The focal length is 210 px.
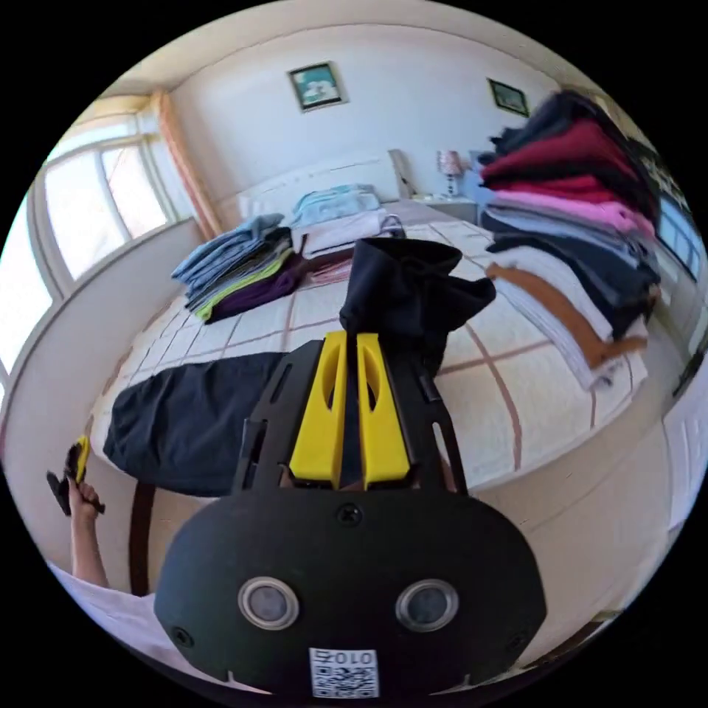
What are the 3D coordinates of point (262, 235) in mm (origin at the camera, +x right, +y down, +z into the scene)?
(-263, -365, 503)

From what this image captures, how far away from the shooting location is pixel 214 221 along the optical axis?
146.2 cm

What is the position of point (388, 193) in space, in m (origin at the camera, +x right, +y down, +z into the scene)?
(0.363, -1.714, 1.686)

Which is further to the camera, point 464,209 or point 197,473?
point 464,209

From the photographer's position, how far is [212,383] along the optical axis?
1.263 feet

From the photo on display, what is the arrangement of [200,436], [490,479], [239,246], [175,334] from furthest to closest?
[175,334] → [239,246] → [200,436] → [490,479]

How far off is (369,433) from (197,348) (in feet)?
2.32

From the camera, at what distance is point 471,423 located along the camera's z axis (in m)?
0.27

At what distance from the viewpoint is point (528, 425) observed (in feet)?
0.79

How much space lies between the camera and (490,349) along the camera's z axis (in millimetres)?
330

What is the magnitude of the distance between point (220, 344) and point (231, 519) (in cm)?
61.4

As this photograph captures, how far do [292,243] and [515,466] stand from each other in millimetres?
918

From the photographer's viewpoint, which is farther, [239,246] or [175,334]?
[175,334]

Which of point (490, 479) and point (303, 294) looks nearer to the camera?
point (490, 479)

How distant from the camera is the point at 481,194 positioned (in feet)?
4.25

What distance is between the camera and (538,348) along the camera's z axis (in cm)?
29.8

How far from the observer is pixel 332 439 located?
0.07 metres

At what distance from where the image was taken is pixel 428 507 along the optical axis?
0.148 feet

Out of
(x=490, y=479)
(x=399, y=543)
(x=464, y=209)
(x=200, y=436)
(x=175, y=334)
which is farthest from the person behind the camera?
(x=464, y=209)

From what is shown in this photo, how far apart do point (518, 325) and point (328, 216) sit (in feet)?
5.58

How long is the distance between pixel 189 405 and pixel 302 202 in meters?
2.01

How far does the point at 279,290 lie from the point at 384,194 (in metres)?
1.91

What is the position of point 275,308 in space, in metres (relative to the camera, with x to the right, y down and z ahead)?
(-0.234, -0.160, 0.589)
